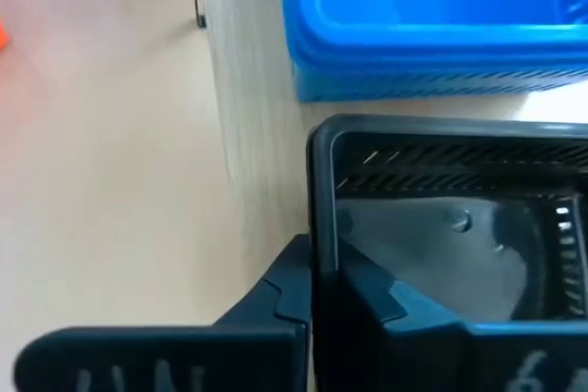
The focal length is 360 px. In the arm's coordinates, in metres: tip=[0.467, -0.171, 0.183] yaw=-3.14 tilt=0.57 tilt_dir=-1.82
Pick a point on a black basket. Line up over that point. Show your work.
Black basket: pixel (456, 240)
Where the gripper would land: (269, 261)
Gap right in the picture: about 0.076 m
Gap up in the picture: about 0.010 m
Picture right, in the arm's axes = (cos(yaw), sin(yaw)) = (cos(-3.14), sin(-3.14)) = (-1.000, -0.002)
Picture up, in the arm's axes = (-sin(yaw), cos(yaw)) = (0.002, -1.000)
Move = gap right * picture right + gap up * picture up = 0.076 * (-1.000, -0.002) + 0.010 * (0.002, -1.000) = (-0.076, -0.010) m
Goal = tip + move = (0.467, -0.171) + (-0.076, -0.010) = (0.391, -0.181) m
Distance to move = sqrt((-0.076)^2 + (-0.010)^2) = 0.077 m
Lined up to begin with (within 0.02 m)? 0.077 >= 0.02, so no
